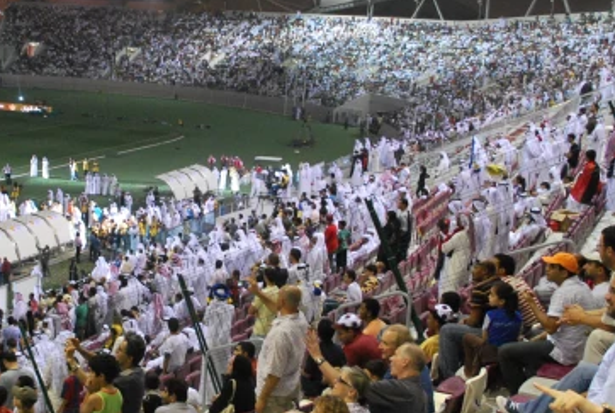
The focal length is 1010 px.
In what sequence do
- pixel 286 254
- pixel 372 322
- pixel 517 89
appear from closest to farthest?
pixel 372 322, pixel 286 254, pixel 517 89

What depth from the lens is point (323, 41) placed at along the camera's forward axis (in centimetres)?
6802

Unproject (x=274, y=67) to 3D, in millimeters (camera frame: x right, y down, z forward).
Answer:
(-2206, -9093, 66585)

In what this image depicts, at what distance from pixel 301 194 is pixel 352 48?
38167 mm

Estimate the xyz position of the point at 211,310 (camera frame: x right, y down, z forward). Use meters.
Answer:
(-1.32, 1.43, 13.89)

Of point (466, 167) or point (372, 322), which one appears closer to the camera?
point (372, 322)

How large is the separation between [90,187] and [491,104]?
21628mm

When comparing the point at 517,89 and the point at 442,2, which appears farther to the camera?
the point at 442,2

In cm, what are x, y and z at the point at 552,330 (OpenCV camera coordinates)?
(167, 86, 724)

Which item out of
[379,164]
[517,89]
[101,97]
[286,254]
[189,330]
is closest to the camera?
[189,330]

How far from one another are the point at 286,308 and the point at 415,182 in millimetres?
17344

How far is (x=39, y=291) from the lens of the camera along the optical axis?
2034 cm

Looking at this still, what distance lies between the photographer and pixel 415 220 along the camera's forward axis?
18186 mm

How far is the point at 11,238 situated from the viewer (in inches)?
904

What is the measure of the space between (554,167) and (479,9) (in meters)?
50.3

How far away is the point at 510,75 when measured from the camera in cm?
5184

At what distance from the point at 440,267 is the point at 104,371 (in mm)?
6937

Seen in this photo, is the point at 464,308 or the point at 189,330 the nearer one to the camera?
the point at 464,308

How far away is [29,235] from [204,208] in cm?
574

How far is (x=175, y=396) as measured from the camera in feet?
22.6

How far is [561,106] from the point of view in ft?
92.0

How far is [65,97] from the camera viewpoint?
64.4 meters

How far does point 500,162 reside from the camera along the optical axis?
2044cm
